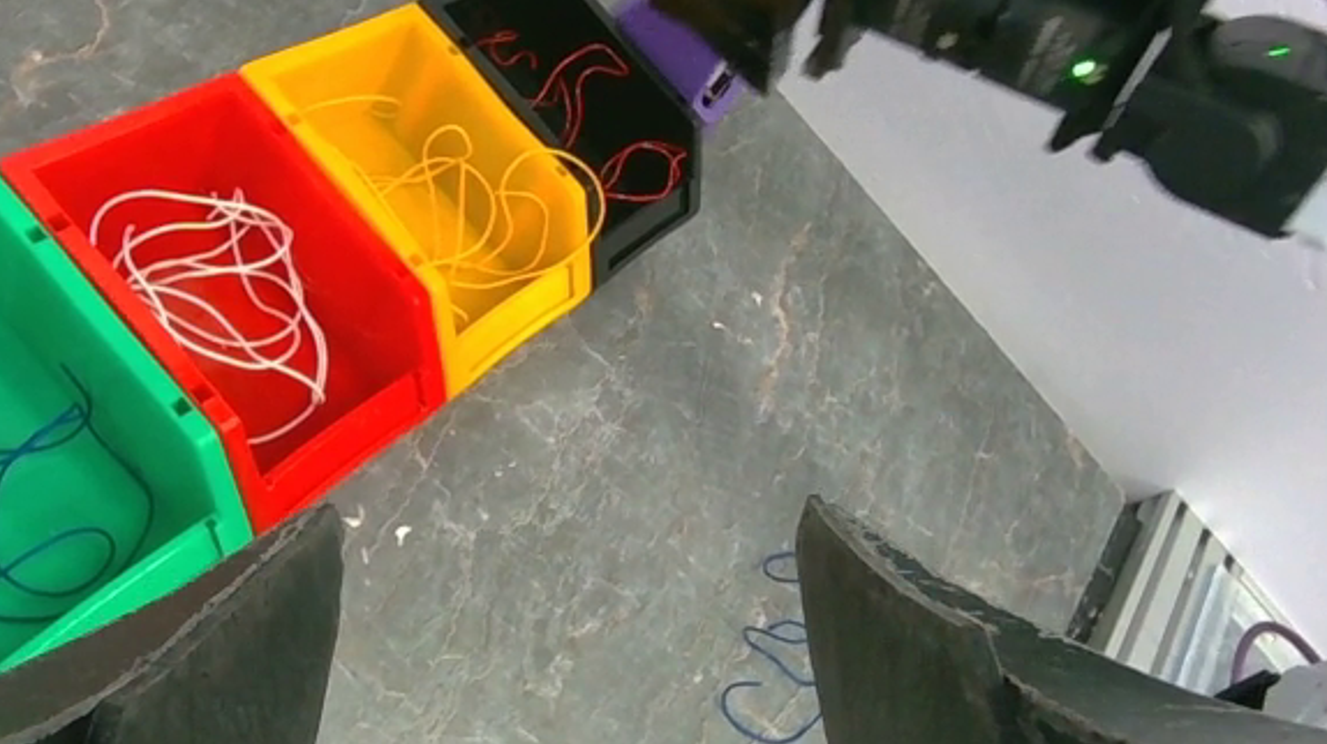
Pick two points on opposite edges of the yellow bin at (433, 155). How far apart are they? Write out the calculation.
Real size ≈ 18.5 cm
Opposite edges: (349, 25), (546, 324)
Size in pixels = √((546 - 349)² + (324 - 25)²) = 358 px
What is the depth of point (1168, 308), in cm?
75.7
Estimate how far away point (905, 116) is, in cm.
80.5
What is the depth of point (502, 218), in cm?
56.5
